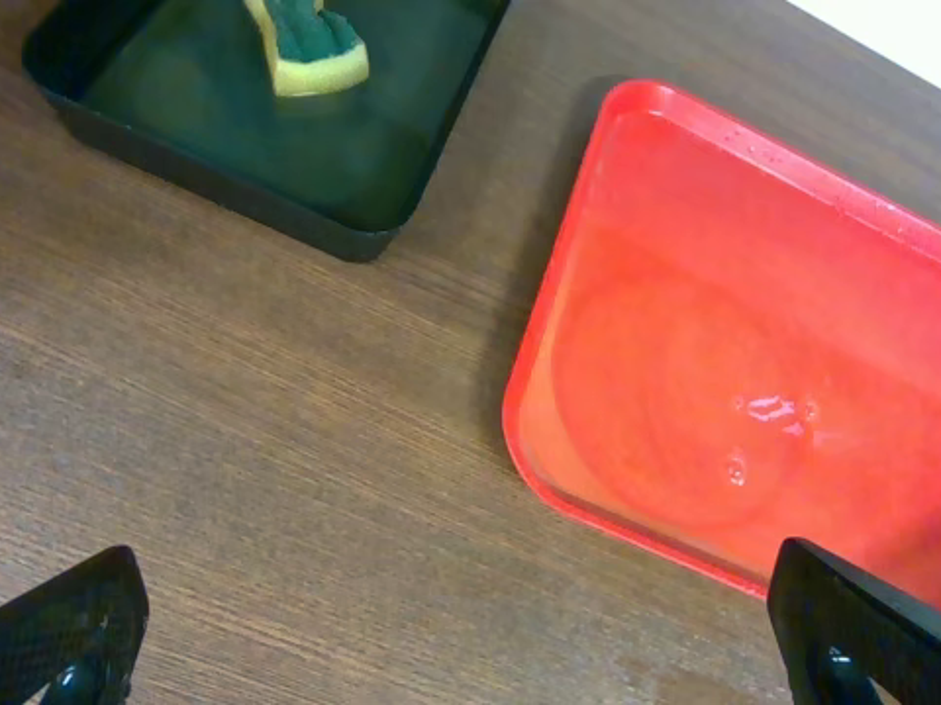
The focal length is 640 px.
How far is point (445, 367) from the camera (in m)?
0.325
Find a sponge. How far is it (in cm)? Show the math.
Location: (314, 47)
Edge pixels: (265, 47), (365, 47)
Size in the image = 365 - 265 = 100 px
Physical size ≈ 5.3 cm
Depth = focal length * physical size / size in the image = 640 * 5.3 / 100 = 33.9 cm
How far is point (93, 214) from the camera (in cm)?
30.2
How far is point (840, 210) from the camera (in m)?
0.452
